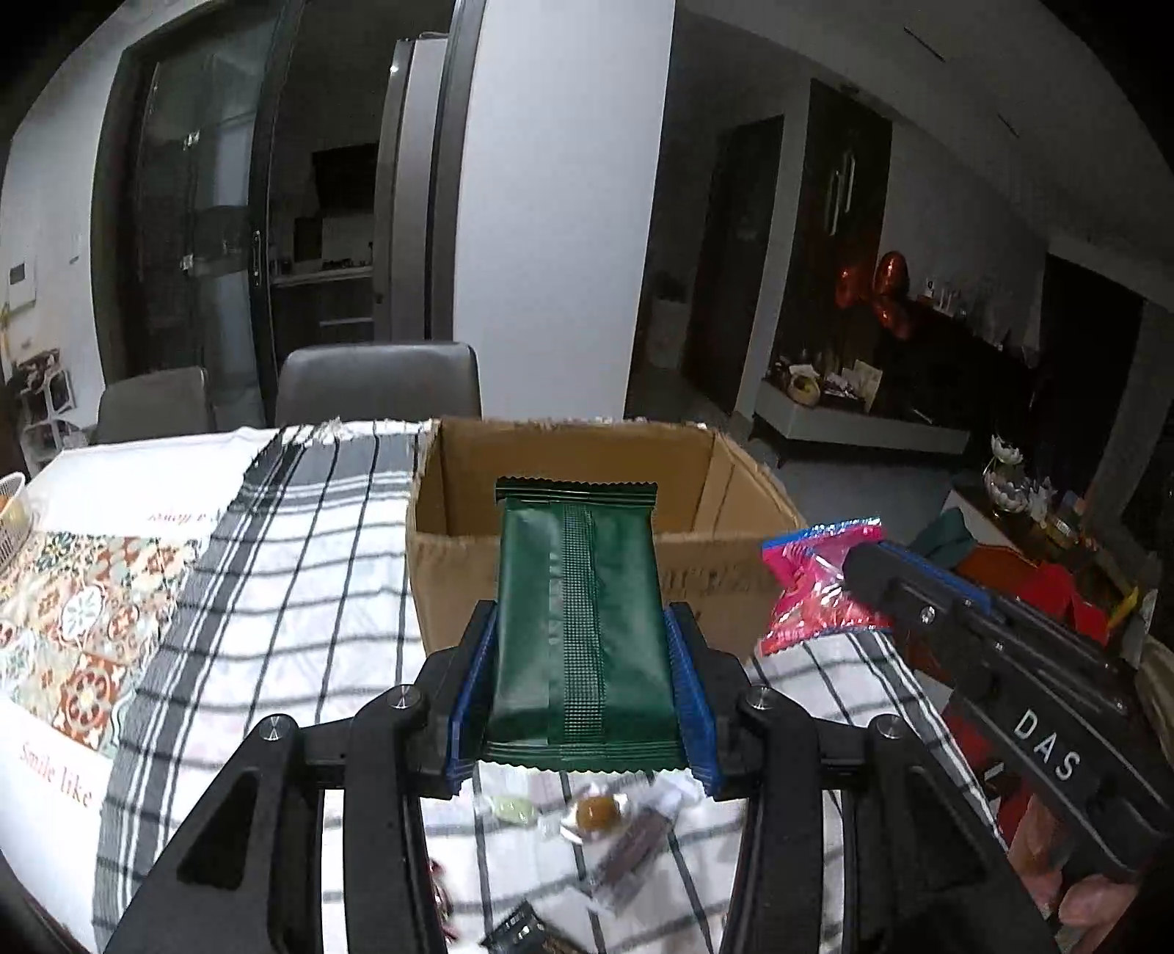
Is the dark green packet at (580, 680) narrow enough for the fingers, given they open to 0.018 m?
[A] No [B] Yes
A
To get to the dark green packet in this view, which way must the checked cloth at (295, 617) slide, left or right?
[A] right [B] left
A
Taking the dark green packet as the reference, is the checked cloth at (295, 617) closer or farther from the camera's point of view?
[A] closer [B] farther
B
